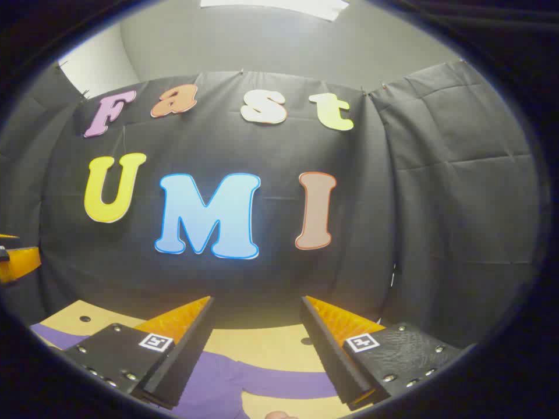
[request] I'm trying to figure out if the spot at pixel column 320, row 162 or the table near column 268, row 345 is closer to the camera. Which?
[reply] The table near column 268, row 345.
[request] Which is closest to the camera between the spot at pixel column 130, row 275 and the spot at pixel column 335, row 109?
[reply] Going with the spot at pixel column 130, row 275.
[request] What distance is the spot at pixel column 317, row 145 from the camera at?
[reply] About 735 mm from the camera.
[request] Which lies at the greater depth: the spot at pixel column 182, row 276 or the spot at pixel column 388, row 200?
[reply] Farther: the spot at pixel column 388, row 200
[request] how far the spot at pixel column 130, row 275 from the table near column 268, row 345
[reply] My estimate is 573 mm.
[request] Please verify whether the lens is less than 260 mm from the spot at pixel column 149, row 294. Write 1 for yes and 0 for no.
[reply] 0
[request] The spot at pixel column 335, row 109 to the spot at pixel column 317, row 145, how far?
[reply] Best guess: 341 mm.
